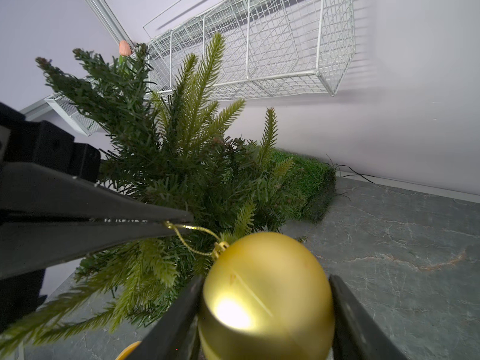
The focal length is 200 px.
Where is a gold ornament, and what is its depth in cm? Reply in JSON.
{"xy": [266, 308], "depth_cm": 6.8}
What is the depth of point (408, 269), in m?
0.331
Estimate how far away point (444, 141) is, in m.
0.343
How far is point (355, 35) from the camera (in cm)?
31.3
